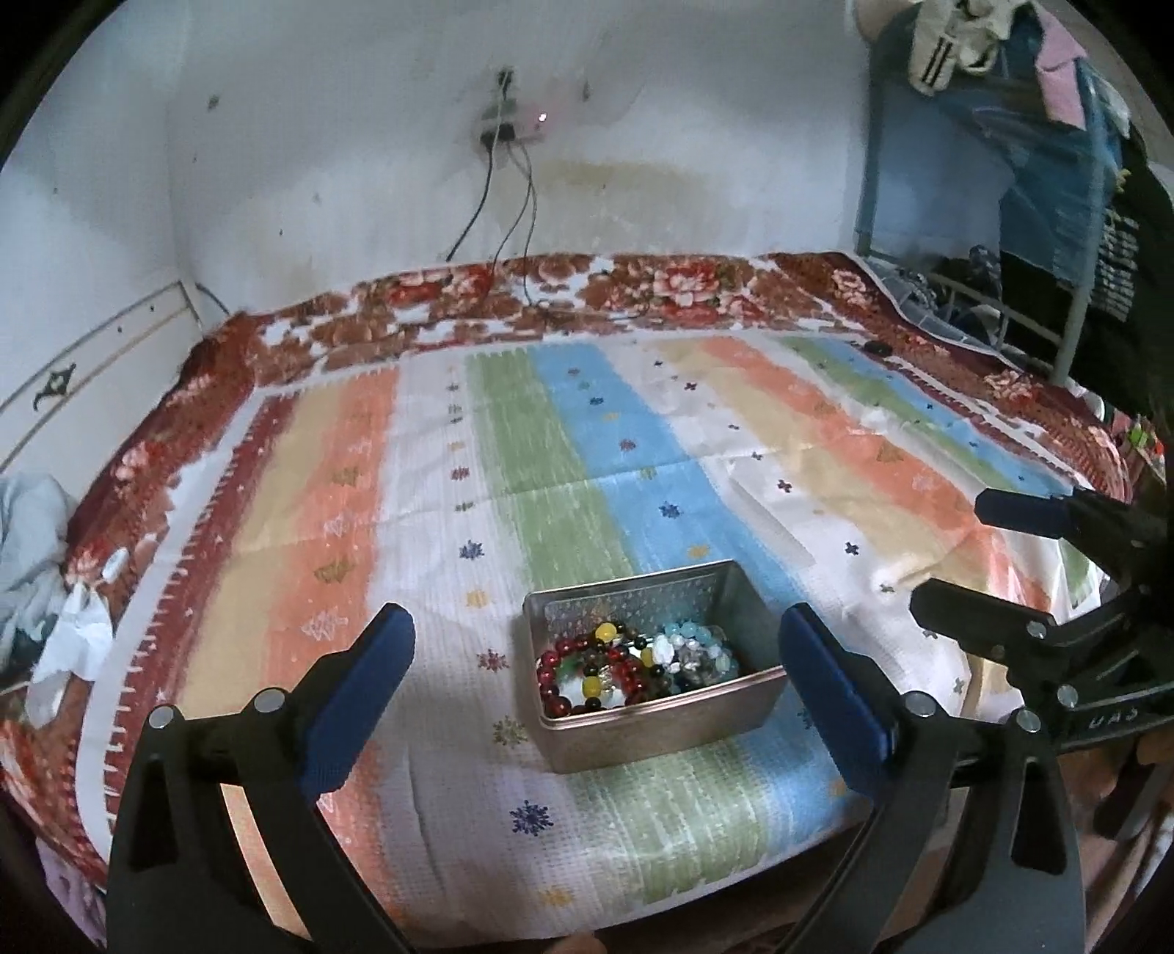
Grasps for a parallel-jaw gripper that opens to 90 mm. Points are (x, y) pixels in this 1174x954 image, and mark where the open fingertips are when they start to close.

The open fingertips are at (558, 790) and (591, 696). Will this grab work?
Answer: Yes

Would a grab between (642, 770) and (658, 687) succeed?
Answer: Yes

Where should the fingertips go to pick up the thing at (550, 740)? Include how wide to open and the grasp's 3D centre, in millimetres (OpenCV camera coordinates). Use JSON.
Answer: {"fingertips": [[648, 685], [648, 773]], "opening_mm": 55, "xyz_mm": [29, 132, 217]}

